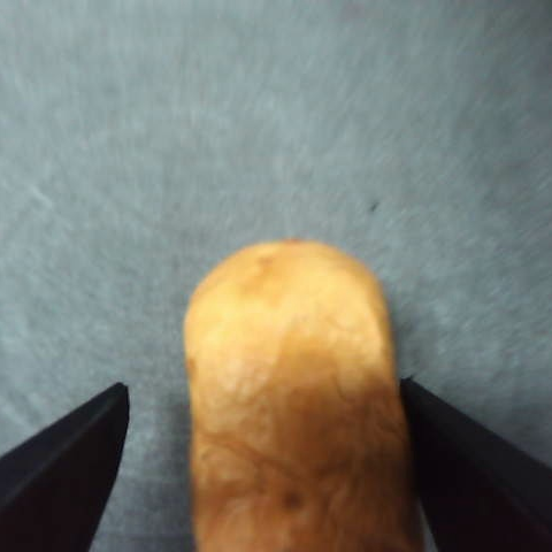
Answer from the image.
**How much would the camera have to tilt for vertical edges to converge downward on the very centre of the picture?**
12°

